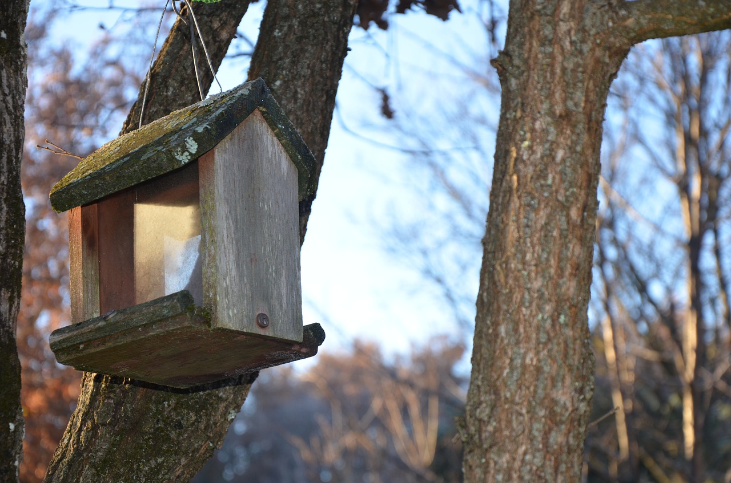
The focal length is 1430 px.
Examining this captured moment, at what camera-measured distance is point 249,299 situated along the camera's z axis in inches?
129

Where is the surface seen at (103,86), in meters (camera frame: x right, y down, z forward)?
(-3.93, -2.32, 21.39)

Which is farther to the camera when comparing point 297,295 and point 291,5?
point 291,5

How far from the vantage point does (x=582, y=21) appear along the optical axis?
15.7 feet

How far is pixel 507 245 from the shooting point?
4727 mm

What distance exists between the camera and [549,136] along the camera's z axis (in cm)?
476

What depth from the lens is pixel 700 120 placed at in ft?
47.6

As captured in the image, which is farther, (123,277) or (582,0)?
(582,0)

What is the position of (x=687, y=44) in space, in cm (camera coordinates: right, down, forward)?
(330, -202, 1463)

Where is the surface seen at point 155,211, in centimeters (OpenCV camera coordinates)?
(-52, -7, 351)

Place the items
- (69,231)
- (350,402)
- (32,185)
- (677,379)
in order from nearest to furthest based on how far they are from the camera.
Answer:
1. (69,231)
2. (677,379)
3. (32,185)
4. (350,402)

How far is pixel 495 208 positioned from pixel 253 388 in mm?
33963

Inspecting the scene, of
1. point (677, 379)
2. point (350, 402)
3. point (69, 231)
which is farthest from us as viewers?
point (350, 402)

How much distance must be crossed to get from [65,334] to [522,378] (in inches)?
67.7

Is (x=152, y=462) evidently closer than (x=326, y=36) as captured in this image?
Yes

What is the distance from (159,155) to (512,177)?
186cm

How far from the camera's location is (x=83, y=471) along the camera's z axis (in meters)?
4.00

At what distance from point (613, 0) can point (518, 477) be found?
160cm

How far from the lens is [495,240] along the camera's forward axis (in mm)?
4801

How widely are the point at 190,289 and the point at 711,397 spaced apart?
12.6 meters

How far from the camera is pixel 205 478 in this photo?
3219 cm

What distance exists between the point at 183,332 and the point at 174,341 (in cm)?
11

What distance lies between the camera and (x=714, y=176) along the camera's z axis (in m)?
14.5
